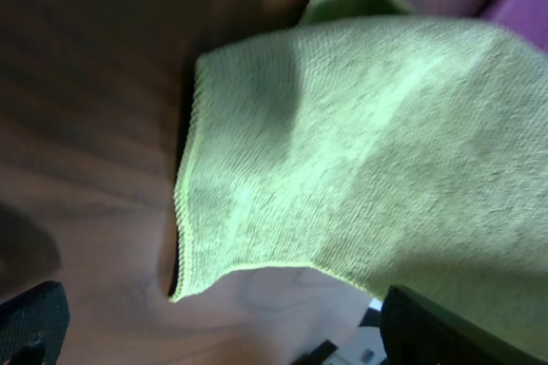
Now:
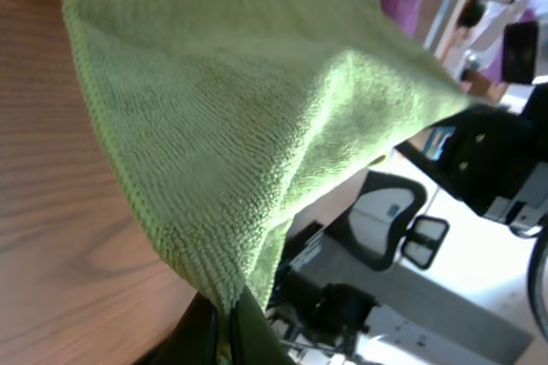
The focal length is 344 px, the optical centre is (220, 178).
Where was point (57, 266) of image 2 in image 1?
[110, 283]
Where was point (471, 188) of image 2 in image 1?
out of view
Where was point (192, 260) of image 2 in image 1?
moved
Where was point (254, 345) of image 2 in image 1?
on the gripper
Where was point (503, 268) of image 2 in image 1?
out of view
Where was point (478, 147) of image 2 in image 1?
out of view
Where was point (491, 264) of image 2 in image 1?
out of view
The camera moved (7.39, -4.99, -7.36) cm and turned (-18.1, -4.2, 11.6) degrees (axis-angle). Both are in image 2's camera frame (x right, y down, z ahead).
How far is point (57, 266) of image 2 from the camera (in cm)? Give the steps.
Same point in image 1: (110, 283)
Lens distortion: small
With the camera's turn undone = (110, 283) rotated by (18.1, 4.2, -11.6) degrees = (153, 187)
Parallax in x = 153 − 57 = 96 px
Pixels from centre = 153 − 220 = -67 px
Depth = (focal length × move right − pixels from centre × move ahead) ÷ parallax = (344 × 7.39 − (-67) × (-7.36)) ÷ 96 = (2542.16 − 493.12) ÷ 96 = 2049.04 ÷ 96 = 21.3 cm
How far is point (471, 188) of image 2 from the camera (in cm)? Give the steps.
Same point in image 1: out of view, so can't triangulate
Depth by eye ≈ 23.5 cm
